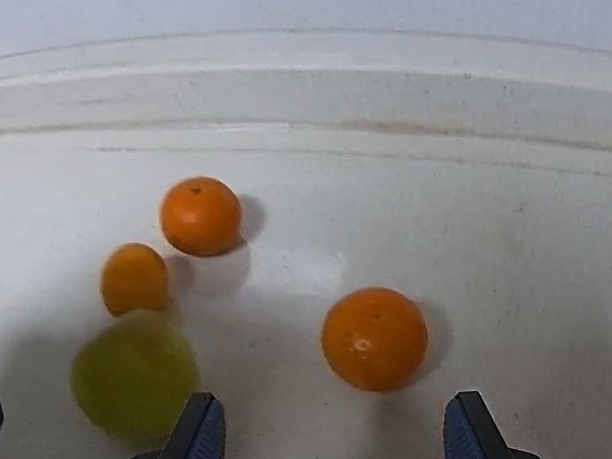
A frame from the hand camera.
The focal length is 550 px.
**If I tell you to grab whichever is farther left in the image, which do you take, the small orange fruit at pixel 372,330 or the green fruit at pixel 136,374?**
the green fruit

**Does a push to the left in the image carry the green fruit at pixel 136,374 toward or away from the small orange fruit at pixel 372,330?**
away from

